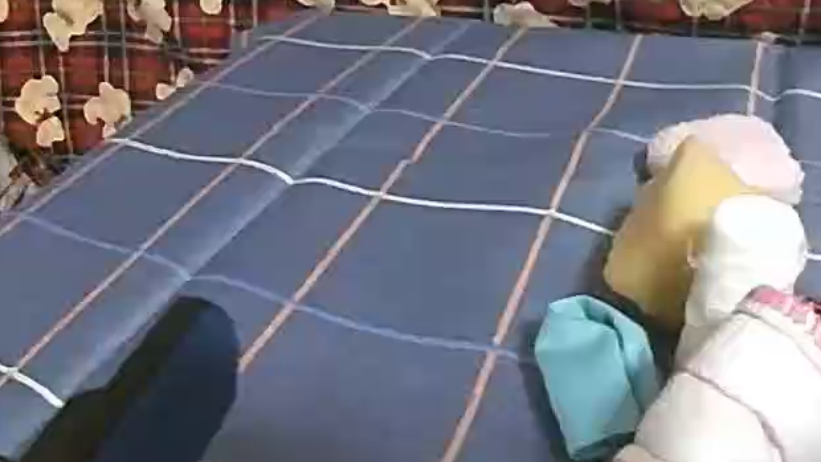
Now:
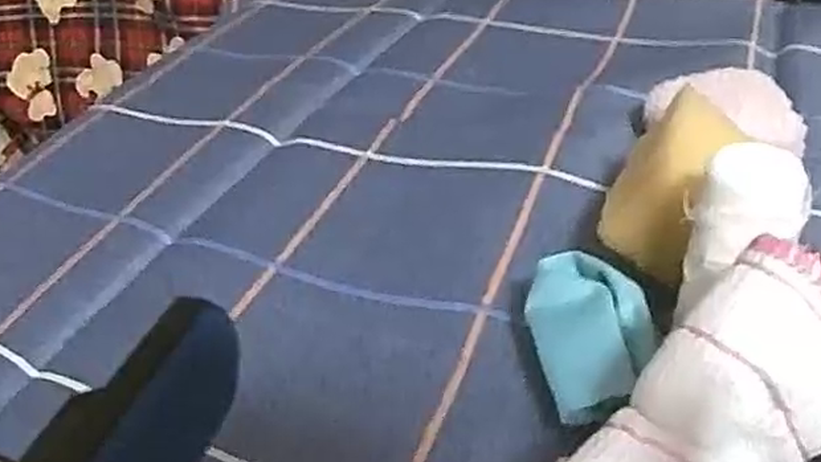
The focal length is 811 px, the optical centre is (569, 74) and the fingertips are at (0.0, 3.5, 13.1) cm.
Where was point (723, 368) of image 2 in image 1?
[723, 410]
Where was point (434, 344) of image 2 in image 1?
[447, 381]
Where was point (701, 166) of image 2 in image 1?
[703, 215]
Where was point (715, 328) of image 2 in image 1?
[715, 373]
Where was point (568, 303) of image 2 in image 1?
[576, 345]
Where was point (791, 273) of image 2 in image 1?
[786, 322]
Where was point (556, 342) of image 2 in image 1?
[565, 382]
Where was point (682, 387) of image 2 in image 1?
[684, 426]
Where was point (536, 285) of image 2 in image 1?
[545, 327]
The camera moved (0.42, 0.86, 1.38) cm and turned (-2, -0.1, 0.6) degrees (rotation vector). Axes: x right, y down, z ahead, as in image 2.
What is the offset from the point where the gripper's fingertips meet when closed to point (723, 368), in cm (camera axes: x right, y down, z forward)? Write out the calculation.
Match in image 1: (723, 410)
Lens distortion: too large to triangulate
Estimated depth ~ 17.5 cm
Right of the camera ~ 3.5 cm
Down from the camera ~ 6.7 cm
From the fingertips = (right, down, depth) - fingertips = (3.5, 6.7, 17.5) - (0.0, 3.5, 13.1) = (3.5, 3.2, 4.4) cm
Between the fingers? no
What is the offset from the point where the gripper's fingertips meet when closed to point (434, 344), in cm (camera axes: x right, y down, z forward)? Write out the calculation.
Match in image 1: (447, 381)
Lens distortion: noticeable, but triangulation still works here
Corrected for the turn = (447, 381) rotated by (2, 0.1, -0.6) degrees = (453, 350)
Parallax in x = 453 - 434 = 19 px
Pixels from centre = 453 - 569 = -116 px
Depth = (focal length * move right - pixels from centre * move ahead) / parallax = (811 * 0.42 - (-116) * 1.38) / 19 = (340.62 - (-160.08)) / 19 = 500.7 / 19 = 26.4 cm
Right of the camera ~ -4.6 cm
Down from the camera ~ 9.3 cm
From the fingertips = (right, down, depth) - fingertips = (-4.6, 9.3, 26.4) - (0.0, 3.5, 13.1) = (-4.6, 5.8, 13.3) cm
Between the fingers? no
